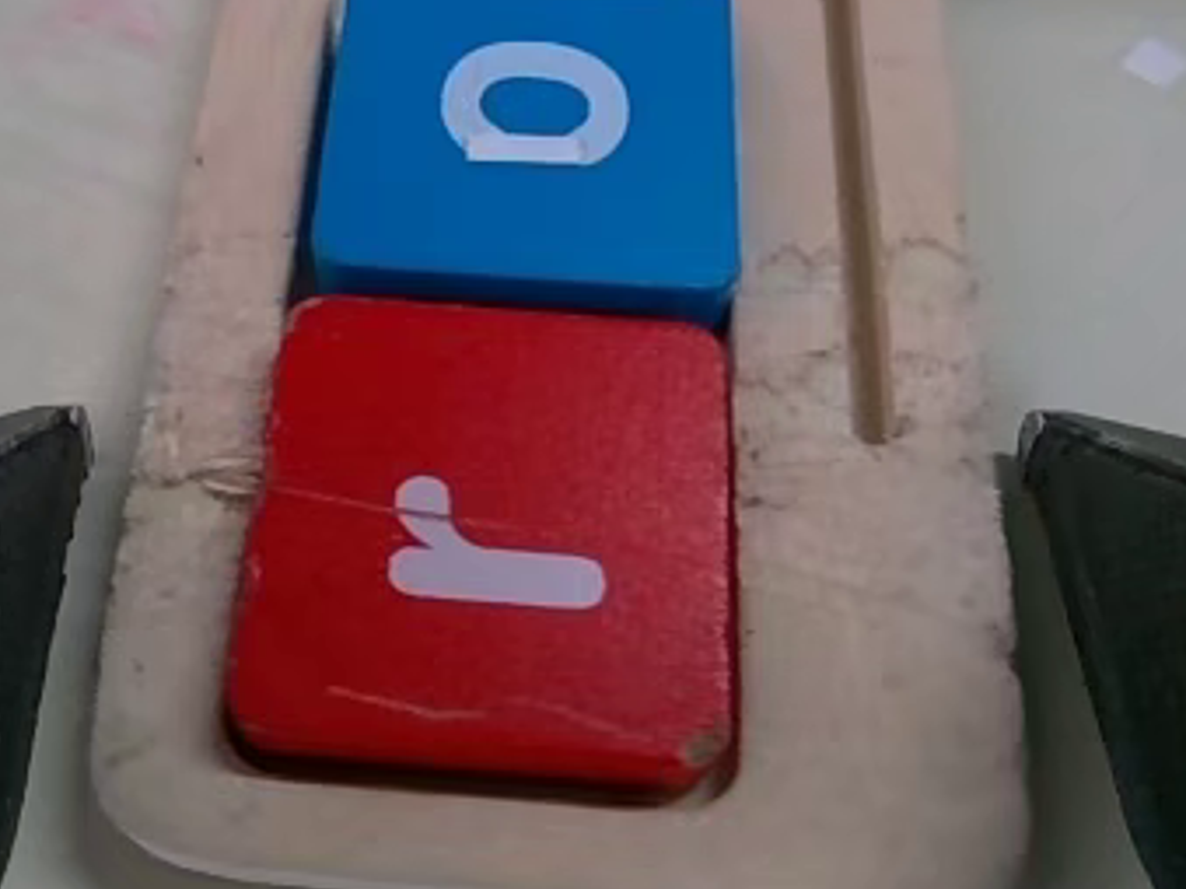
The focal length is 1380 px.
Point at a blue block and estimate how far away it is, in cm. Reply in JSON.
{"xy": [530, 120], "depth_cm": 10.3}
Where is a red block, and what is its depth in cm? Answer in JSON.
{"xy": [484, 579], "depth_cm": 8.8}
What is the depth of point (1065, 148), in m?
0.11
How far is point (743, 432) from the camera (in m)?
0.10
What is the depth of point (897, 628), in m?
0.09
